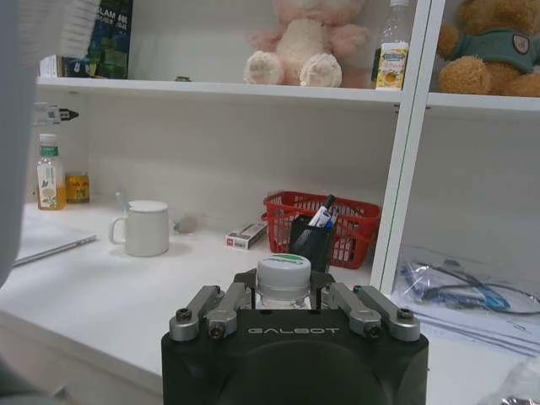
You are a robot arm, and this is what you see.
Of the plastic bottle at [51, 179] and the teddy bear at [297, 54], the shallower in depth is the teddy bear.
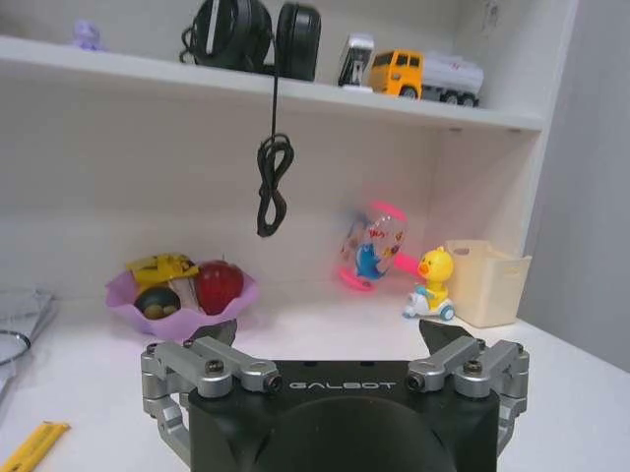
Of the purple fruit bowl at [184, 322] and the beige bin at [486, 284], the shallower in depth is the purple fruit bowl.
